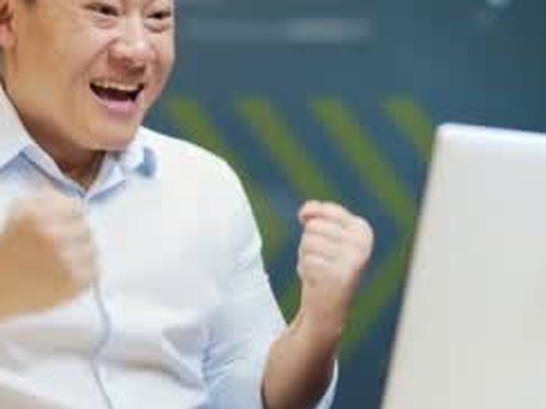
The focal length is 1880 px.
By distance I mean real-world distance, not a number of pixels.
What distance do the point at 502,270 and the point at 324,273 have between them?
1.98 ft

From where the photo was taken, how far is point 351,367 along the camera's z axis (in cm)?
452

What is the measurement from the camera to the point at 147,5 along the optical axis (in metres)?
2.55

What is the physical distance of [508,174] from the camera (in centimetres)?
164

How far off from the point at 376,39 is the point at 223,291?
2019 mm

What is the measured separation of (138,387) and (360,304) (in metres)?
2.08

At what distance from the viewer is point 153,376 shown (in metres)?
2.51

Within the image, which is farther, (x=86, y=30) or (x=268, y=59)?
(x=268, y=59)

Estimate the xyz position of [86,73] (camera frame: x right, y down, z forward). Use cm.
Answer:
(-25, -18, 251)

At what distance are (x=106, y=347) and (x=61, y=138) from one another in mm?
303

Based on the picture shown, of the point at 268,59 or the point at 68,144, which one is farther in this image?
the point at 268,59

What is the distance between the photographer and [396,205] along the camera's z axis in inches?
179

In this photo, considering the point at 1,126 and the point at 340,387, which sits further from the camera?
the point at 340,387

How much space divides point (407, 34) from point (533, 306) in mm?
2859

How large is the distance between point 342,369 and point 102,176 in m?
2.07

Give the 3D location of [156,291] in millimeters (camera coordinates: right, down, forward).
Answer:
(-156, 116, 2518)

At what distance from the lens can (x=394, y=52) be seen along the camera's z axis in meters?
4.55

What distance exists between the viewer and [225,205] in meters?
2.66

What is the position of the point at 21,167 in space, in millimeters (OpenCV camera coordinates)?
(-340, -50, 2537)

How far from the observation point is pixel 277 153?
15.0ft

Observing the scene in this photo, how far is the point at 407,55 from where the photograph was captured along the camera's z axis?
14.9ft
